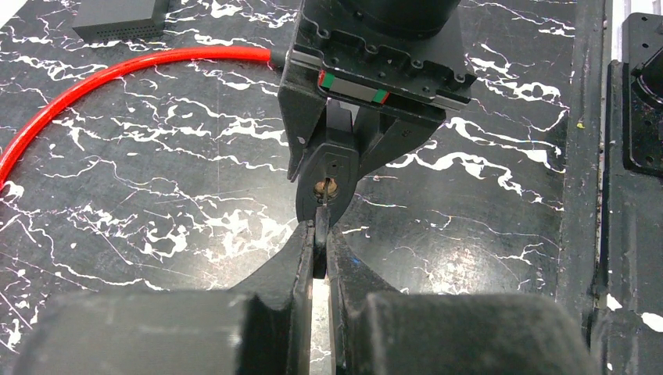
### Hey, which is nearer the camera, pixel x=360, y=58 or pixel x=177, y=112? Use a full sentence.
Between pixel x=360, y=58 and pixel x=177, y=112, the one closer to the camera is pixel x=360, y=58.

### Report the depth value at pixel x=599, y=343. I need it in centimetres. Use a full sentence.
The z-distance from the camera to pixel x=599, y=343 is 25.3 cm.

### Which of pixel x=387, y=23 or pixel x=66, y=235 is the shorter distance from the camera? Use a full sentence.
Comparing pixel x=387, y=23 and pixel x=66, y=235, the smaller distance from the camera belongs to pixel x=387, y=23.

### At what distance from the camera does pixel x=140, y=157 appear, in centimetres? Use a full sentence.
The estimated depth of pixel x=140, y=157 from the camera is 34.6 cm.

### Depth estimate for pixel x=403, y=282, please. I need it in centimetres. Use a full sentence.
The camera is separated from pixel x=403, y=282 by 27.7 cm.

### Now find how far pixel x=140, y=157 is from pixel x=360, y=58. I need it in centimetres. Use a full sentence.
The distance of pixel x=360, y=58 from pixel x=140, y=157 is about 29.3 cm.

### How distant is pixel x=177, y=112 from pixel x=387, y=23, in centimetres? Use a full sentence.
The vector from pixel x=387, y=23 to pixel x=177, y=112 has a length of 29.7 cm.

